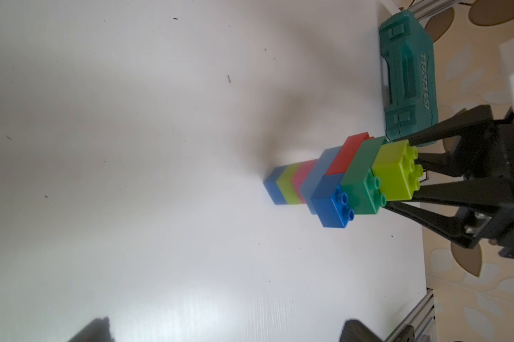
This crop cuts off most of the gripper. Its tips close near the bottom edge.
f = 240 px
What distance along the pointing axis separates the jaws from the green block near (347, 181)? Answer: Roughly 12.0 centimeters.
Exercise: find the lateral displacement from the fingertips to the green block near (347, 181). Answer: 10.1 centimeters right, roughly.
